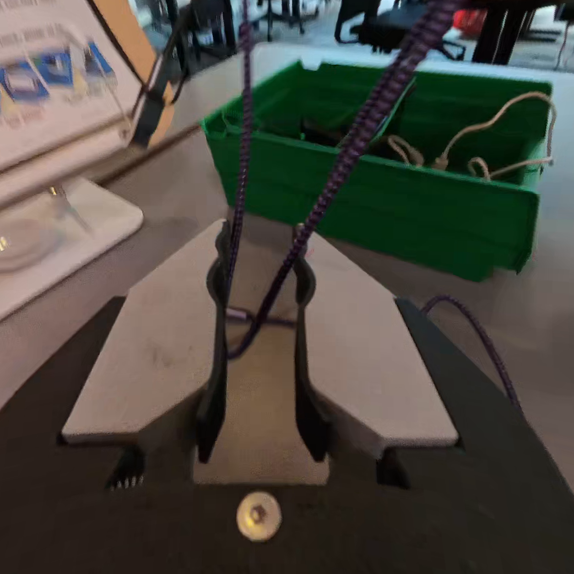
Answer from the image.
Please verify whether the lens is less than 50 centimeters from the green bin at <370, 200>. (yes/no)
Yes.
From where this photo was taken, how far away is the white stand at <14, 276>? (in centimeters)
The camera is 33.9 centimeters from the white stand at <14, 276>.
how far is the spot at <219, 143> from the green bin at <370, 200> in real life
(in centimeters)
Approximately 15.0 centimeters.
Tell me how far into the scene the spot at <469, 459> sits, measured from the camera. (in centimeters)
Depth: 6.5 centimeters.
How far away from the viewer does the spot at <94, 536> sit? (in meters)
Looks like 0.049 meters.
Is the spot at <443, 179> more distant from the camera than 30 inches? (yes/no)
No.
